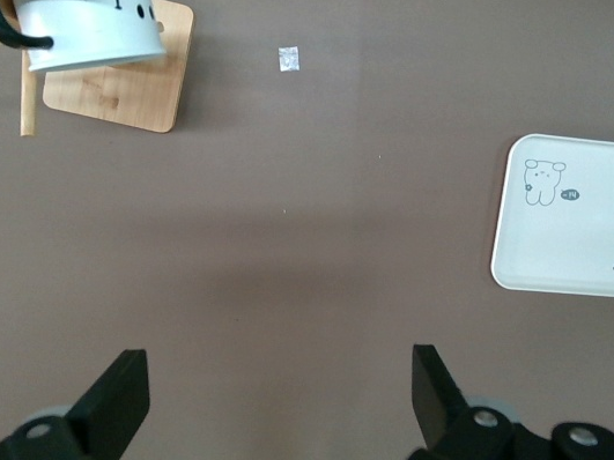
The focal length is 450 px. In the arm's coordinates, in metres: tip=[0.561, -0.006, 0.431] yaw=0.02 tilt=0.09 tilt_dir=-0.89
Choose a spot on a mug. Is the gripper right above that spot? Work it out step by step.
Mug: at (84, 15)
Where the gripper would land: (285, 183)
Error right in the picture ≈ -0.123 m
Error up in the picture ≈ 0.154 m
Picture right, in the arm's axes = (cos(yaw), sin(yaw)) = (cos(0.02), sin(0.02)) = (1.000, 0.020)
Picture up, in the arm's axes = (-sin(yaw), cos(yaw)) = (-0.020, 1.000)
Move = error right × picture right + error up × picture up = -0.123 × (1.000, 0.020) + 0.154 × (-0.020, 1.000) = (-0.126, 0.152) m
Target = tip + move = (0.561, -0.006) + (-0.126, 0.152) = (0.435, 0.146) m
Distance to move = √((-0.126)² + 0.152²) = 0.197 m
Lined up (within 0.02 m)? 0.197 ≥ 0.02, so no
